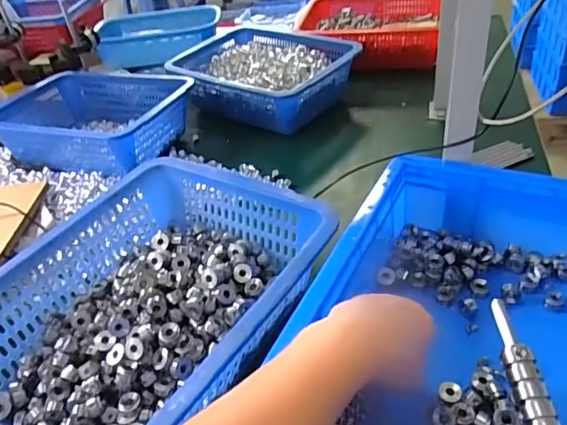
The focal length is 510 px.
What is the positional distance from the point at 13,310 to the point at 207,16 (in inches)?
33.88

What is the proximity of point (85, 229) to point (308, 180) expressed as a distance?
35.9 cm

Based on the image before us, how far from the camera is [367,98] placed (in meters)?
0.962

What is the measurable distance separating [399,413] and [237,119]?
1.996 ft

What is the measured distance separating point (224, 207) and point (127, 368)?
0.707 feet

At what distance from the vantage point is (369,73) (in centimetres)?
101.9

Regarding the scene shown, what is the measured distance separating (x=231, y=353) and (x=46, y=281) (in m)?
0.258

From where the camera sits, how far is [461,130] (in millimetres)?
557

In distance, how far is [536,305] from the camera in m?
0.529

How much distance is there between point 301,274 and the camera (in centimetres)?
46.8

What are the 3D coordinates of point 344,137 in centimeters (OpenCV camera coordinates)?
(10.7, -13.0, 89.6)

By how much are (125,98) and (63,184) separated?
31.5 centimetres

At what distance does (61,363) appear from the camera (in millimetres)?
494

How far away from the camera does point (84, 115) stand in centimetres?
101.7

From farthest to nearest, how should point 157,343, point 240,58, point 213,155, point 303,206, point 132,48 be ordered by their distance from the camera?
1. point 132,48
2. point 240,58
3. point 213,155
4. point 303,206
5. point 157,343

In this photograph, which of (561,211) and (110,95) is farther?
(110,95)

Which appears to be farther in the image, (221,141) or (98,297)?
(221,141)

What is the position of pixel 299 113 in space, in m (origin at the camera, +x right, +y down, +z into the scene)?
(0.027, -0.164, 0.855)

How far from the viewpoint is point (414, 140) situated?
857mm

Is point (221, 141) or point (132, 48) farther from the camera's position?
point (132, 48)

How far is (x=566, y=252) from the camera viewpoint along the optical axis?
0.552 metres

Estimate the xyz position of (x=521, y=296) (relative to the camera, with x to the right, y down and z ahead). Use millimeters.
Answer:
(250, 88, 540)

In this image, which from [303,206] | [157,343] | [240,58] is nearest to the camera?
[157,343]
